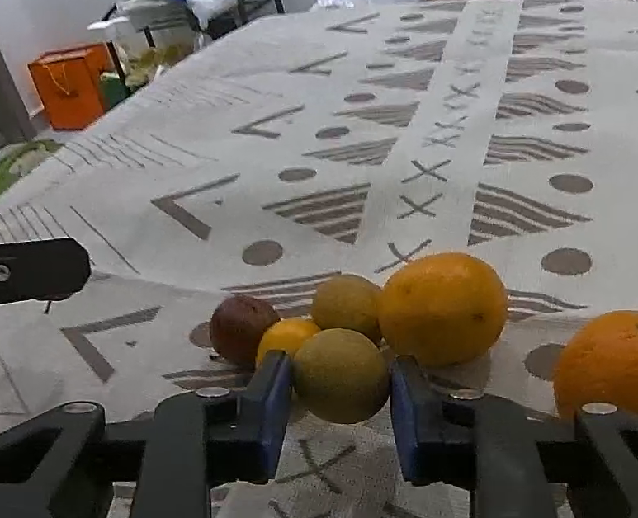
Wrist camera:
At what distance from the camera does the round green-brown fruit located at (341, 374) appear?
About 5.0 inches

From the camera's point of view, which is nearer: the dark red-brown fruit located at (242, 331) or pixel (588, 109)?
The dark red-brown fruit located at (242, 331)

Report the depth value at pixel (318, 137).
About 12.9 inches

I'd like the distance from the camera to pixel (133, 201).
About 12.6 inches

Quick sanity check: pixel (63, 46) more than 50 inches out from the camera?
Yes

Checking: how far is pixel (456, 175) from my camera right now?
About 10.3 inches

